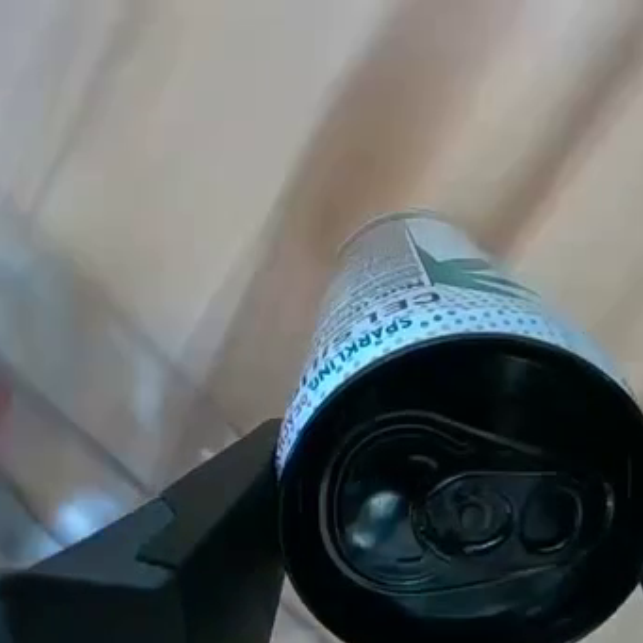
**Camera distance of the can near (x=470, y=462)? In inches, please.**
3.2

